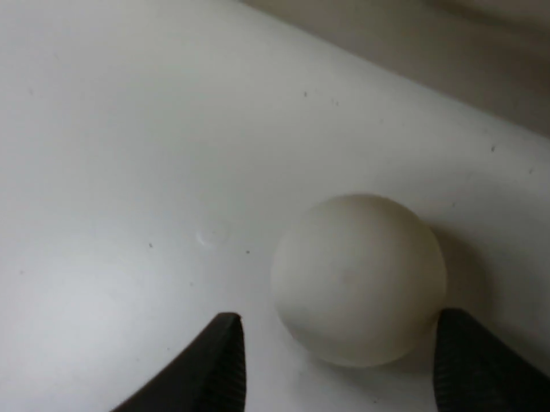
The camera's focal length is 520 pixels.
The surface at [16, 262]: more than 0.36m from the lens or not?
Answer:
No
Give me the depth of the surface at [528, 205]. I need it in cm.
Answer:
14cm
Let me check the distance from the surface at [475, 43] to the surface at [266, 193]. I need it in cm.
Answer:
8cm
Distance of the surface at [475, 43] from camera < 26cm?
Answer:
Yes
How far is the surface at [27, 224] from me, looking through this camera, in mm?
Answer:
174mm
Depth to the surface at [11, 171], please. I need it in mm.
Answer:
182mm
